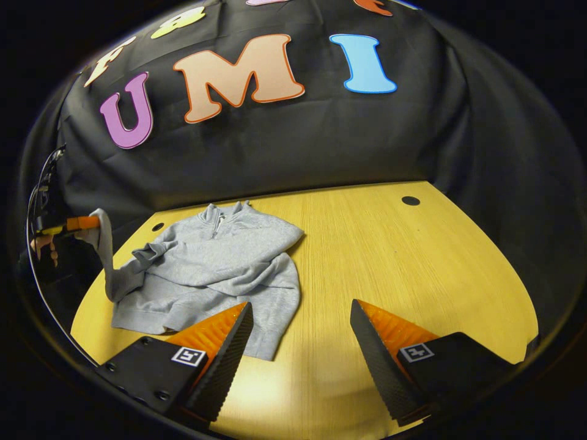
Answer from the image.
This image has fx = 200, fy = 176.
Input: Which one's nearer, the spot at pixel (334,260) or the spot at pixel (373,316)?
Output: the spot at pixel (373,316)
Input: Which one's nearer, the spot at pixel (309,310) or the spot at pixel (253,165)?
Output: the spot at pixel (309,310)
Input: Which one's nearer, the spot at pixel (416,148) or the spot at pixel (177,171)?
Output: the spot at pixel (416,148)
